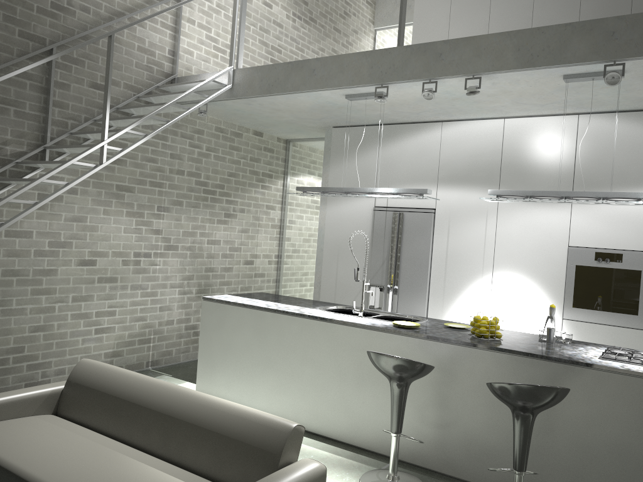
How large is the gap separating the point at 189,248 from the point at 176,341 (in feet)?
3.63

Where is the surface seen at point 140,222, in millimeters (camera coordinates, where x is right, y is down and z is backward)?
(-1959, -201, -6042)

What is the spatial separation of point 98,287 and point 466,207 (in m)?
3.90

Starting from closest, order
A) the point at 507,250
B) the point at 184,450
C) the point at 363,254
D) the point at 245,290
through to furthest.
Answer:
the point at 184,450
the point at 507,250
the point at 363,254
the point at 245,290

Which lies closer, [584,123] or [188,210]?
[584,123]

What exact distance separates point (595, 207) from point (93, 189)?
15.9 feet

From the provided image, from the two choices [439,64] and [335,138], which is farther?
[335,138]

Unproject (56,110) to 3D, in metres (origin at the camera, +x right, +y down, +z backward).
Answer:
(-2.46, -1.22, -5.17)

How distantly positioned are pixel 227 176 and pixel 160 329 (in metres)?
2.09

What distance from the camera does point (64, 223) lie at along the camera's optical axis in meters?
5.31

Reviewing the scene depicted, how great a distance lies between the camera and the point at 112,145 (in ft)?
18.7

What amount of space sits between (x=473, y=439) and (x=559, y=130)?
10.4 feet

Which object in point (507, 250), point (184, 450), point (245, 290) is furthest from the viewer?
point (245, 290)

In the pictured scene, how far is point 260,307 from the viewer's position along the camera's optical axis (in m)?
4.96

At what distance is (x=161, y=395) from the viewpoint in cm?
320

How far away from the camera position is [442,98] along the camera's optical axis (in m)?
5.15

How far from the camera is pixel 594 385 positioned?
346 cm

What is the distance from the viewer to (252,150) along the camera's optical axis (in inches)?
294

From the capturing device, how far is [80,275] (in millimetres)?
5485

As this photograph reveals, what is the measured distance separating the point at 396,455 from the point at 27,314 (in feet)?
11.6

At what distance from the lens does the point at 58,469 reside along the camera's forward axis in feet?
8.89

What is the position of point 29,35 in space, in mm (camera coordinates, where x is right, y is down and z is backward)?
(-2580, -1815, -4915)

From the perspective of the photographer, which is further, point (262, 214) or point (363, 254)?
point (262, 214)
